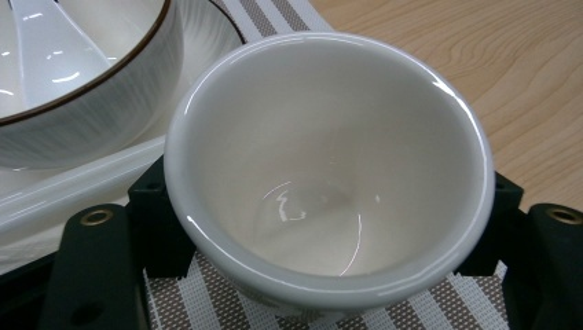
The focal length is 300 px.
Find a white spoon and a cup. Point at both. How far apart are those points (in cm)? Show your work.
White spoon: at (63, 59), depth ≈ 13.8 cm
Cup: at (329, 169), depth ≈ 12.7 cm
Gap across the image ≈ 13.2 cm
Depth gap = 13.8 − 12.7 = 1.1 cm
Distance = √(gap across the image² + depth gap²) = √(13.2² + 1.1²) = 13.2 cm
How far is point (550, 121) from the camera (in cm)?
18.7
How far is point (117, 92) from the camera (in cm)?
9.9
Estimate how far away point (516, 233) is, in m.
0.07
